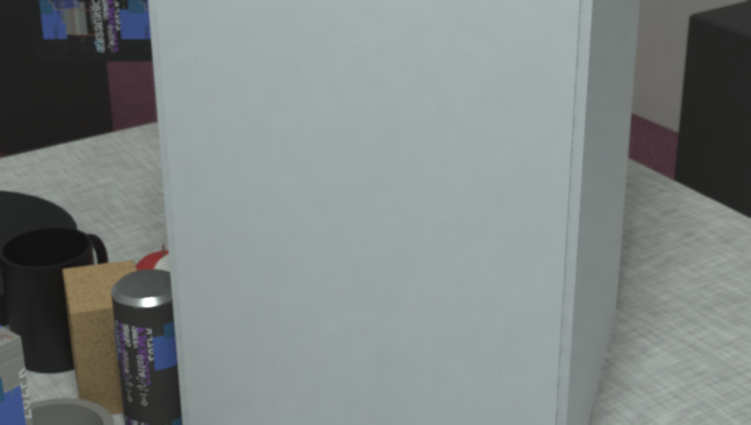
**Question:** How much distance separates the camera from the mug at pixel (44, 290)?
**Answer:** approximately 113.1 centimetres

**Question:** I want the depth gap: how far behind the point at (133, 321) is the point at (108, 211)?
**Answer:** approximately 43.2 centimetres

**Question:** Would the point at (177, 374) be farther from the viewpoint than the point at (743, 321)? Answer yes or no.
**Answer:** no

**Question:** I'd like to know which is nearer the camera: the point at (112, 66) or the point at (326, 233).
**Answer:** the point at (326, 233)

**Question:** the point at (35, 370) further than 210 centimetres from cam
Answer yes or no.
**Answer:** no

